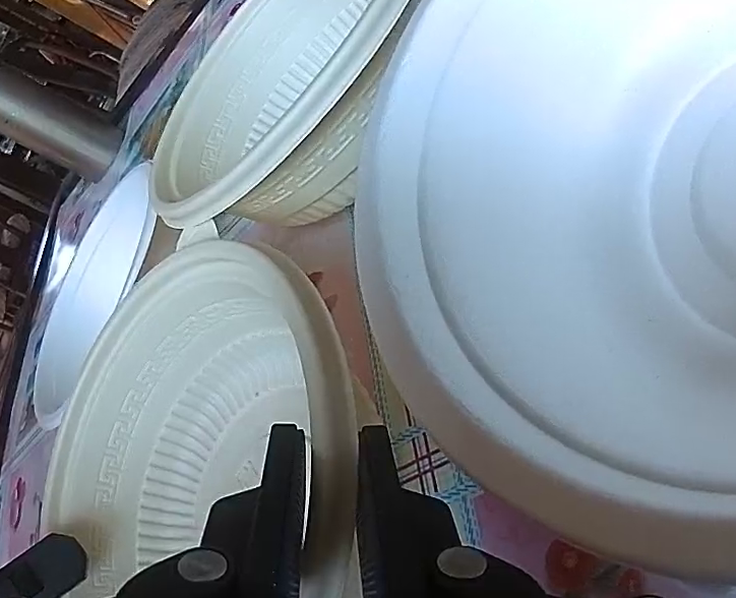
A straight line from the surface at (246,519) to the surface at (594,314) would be 7.5 centimetres long.
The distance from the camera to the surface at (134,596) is 7.2 centimetres.
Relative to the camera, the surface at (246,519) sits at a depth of 9.6 centimetres.
